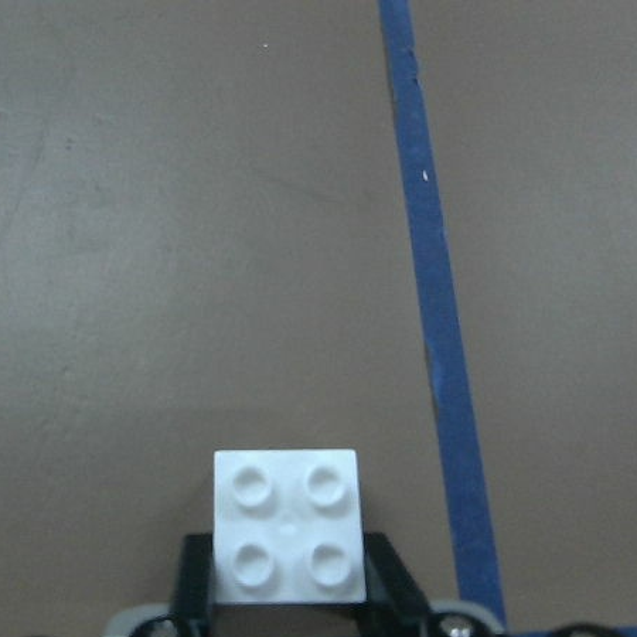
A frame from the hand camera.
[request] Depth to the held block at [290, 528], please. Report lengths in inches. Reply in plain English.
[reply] The camera sees the held block at [290, 528] at a depth of 5.6 in.
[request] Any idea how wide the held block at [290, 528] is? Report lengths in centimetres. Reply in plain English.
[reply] The real-world width of the held block at [290, 528] is close to 3.2 cm.
